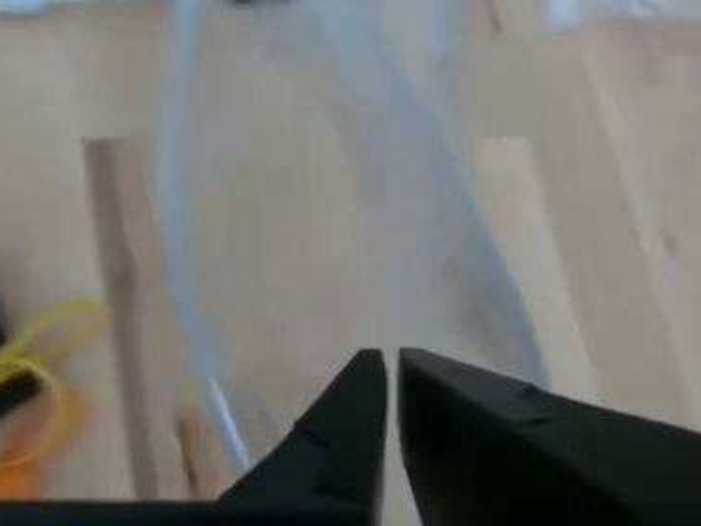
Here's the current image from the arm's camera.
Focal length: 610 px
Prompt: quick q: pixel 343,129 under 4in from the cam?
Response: no

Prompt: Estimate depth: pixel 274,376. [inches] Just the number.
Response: 8.3

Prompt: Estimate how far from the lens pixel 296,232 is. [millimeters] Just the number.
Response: 225

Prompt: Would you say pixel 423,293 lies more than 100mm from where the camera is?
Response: yes

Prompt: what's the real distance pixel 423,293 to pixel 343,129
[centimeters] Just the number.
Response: 7.1

